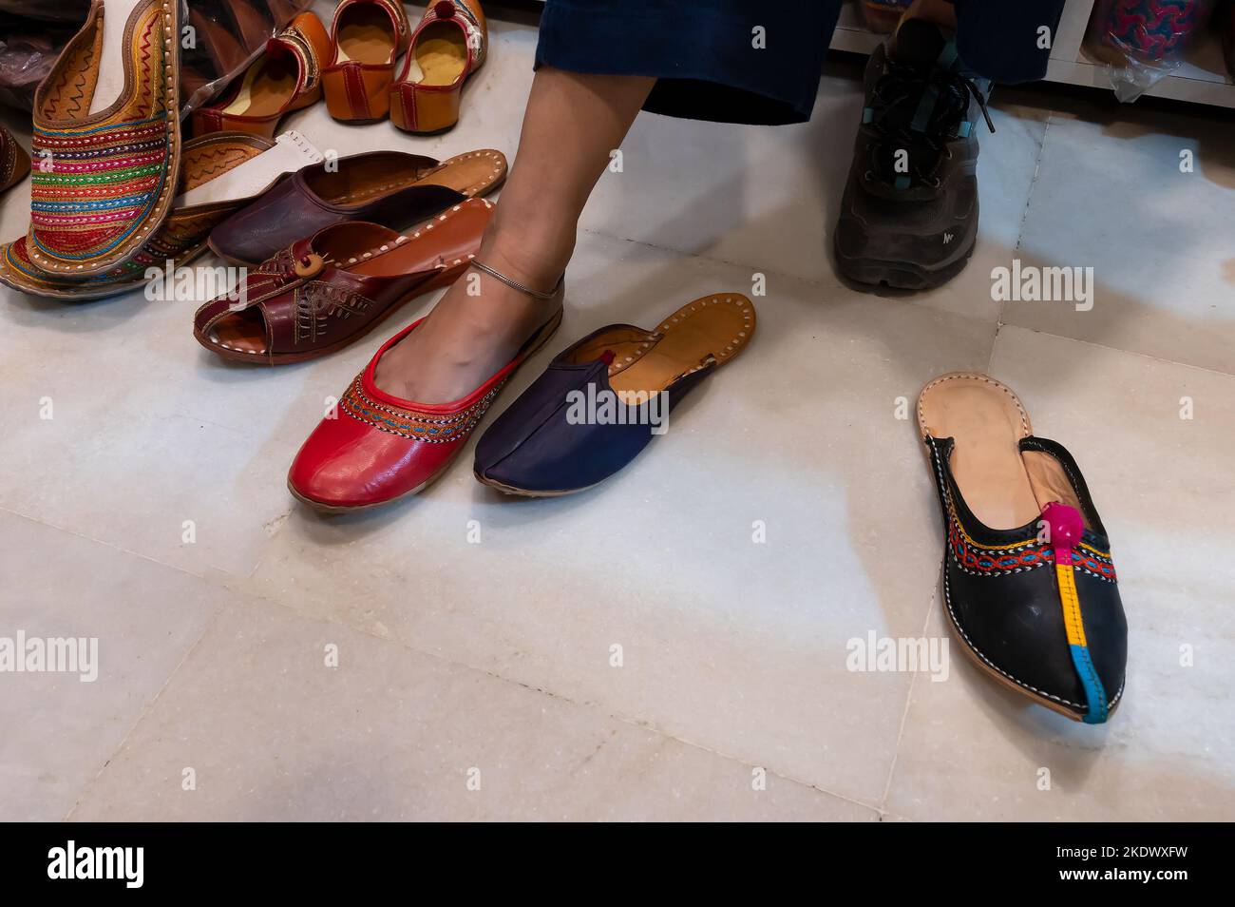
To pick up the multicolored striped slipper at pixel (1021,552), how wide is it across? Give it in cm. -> about 9.6 cm
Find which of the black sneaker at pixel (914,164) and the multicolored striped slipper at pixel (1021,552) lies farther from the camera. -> the black sneaker
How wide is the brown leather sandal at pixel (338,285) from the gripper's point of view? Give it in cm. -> about 8.0 cm
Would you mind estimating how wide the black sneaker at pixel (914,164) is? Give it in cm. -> about 8.9 cm
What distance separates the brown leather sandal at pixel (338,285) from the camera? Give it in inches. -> about 30.7 in
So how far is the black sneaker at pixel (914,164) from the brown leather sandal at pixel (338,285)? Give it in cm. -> about 42.0 cm
